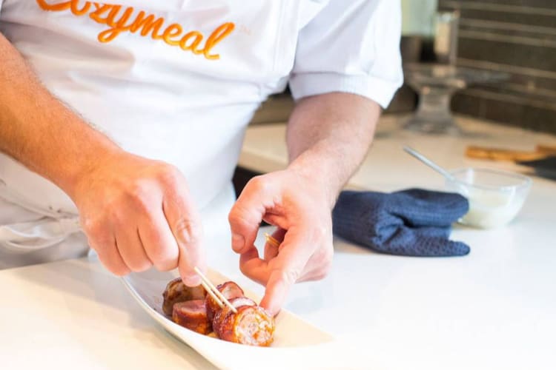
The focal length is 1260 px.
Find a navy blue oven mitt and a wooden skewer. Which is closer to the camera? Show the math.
Navy blue oven mitt: at (402, 221), depth ≈ 168.9 cm
Wooden skewer: at (214, 291), depth ≈ 134.0 cm
Compare the depths: 134.0 < 168.9
Answer: wooden skewer
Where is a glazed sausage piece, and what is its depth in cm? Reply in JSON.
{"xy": [247, 326], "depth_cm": 129.1}
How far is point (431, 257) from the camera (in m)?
1.64
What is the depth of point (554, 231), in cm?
178.1
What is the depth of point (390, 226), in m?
1.67
